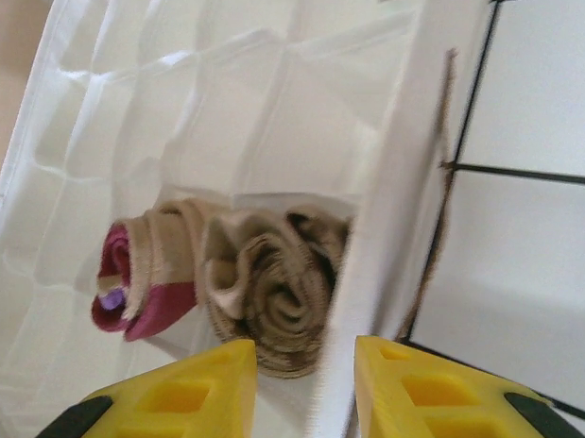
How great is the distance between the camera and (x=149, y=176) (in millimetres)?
262

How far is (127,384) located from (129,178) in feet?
0.78

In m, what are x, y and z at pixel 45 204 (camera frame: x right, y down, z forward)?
(-0.212, -0.013, 0.320)

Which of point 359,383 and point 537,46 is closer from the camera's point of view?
point 359,383

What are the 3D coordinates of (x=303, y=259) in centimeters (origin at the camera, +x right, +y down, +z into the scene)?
(0.4, 1.5, 14.1)

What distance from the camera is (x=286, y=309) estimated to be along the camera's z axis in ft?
0.47

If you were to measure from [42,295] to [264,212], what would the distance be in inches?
10.63

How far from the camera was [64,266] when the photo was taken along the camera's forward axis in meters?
0.31

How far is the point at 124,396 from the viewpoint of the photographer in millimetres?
64

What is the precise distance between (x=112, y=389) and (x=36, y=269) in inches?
12.29

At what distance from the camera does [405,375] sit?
69 millimetres

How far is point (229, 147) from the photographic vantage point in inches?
9.67

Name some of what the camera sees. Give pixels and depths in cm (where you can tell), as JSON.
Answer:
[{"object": "tan-and-brown sock", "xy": [277, 292], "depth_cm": 14.9}, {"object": "box", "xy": [400, 178]}]

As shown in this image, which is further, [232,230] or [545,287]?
[545,287]

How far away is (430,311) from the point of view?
0.20 metres

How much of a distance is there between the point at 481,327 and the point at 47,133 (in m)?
0.35

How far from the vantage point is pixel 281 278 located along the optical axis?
146 millimetres

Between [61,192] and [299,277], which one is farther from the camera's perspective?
[61,192]
